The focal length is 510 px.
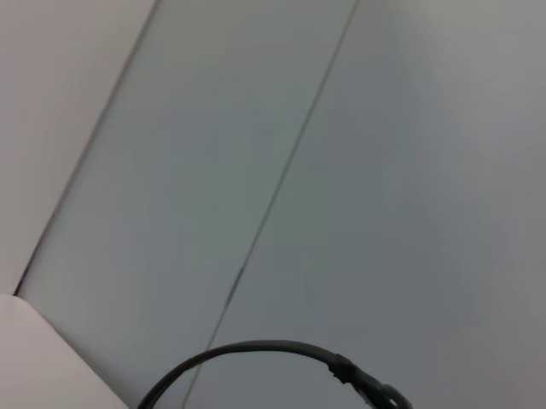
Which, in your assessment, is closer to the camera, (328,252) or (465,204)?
(465,204)

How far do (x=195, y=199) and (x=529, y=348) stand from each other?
1.382 feet

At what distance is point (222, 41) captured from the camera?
28.07 inches

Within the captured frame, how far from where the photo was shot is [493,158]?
1.436 feet

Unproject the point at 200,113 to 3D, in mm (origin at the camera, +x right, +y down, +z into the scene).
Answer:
(-107, -125, 701)

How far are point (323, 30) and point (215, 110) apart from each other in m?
0.176

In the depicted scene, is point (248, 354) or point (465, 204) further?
point (248, 354)

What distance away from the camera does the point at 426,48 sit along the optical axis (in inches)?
20.32

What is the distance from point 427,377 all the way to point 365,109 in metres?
0.272

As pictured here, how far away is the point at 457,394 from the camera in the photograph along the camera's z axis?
1.304 feet

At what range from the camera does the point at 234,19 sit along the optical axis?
2.333 feet

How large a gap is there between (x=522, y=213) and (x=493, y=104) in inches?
4.12

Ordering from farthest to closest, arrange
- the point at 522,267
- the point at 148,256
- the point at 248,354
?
the point at 148,256
the point at 248,354
the point at 522,267

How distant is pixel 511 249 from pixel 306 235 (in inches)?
8.06

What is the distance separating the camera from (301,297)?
52.3 centimetres

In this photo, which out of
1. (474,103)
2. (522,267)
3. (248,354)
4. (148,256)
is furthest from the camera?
(148,256)

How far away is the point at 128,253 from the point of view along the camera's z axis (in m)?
0.710

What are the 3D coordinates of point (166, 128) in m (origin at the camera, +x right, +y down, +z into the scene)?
(-0.159, -0.110, 0.734)

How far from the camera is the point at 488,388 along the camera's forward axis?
0.385 m

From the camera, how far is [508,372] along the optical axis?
38.0cm

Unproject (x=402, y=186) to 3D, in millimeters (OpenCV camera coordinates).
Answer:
(116, -18, 486)

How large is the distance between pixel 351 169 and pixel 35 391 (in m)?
0.400

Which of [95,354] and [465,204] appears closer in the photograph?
[465,204]
